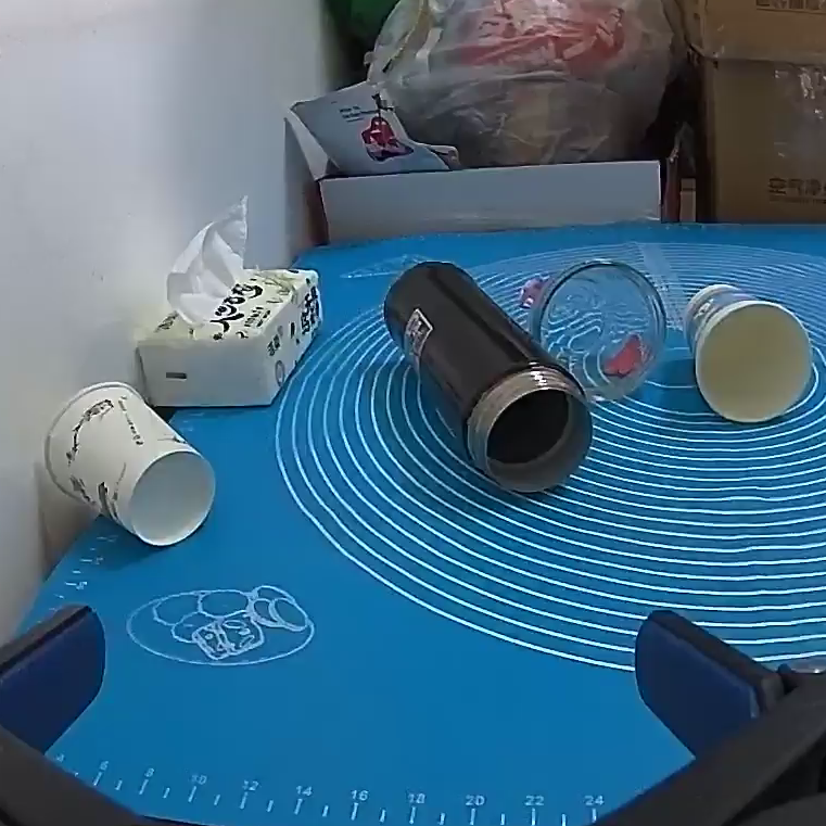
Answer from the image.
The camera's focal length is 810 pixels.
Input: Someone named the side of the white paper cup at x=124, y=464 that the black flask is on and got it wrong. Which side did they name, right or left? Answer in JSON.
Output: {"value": "left"}
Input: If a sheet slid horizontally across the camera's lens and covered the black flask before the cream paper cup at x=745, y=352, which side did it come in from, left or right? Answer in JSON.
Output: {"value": "left"}
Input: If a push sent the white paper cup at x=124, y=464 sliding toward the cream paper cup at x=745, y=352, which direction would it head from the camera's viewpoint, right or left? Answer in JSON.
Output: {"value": "right"}
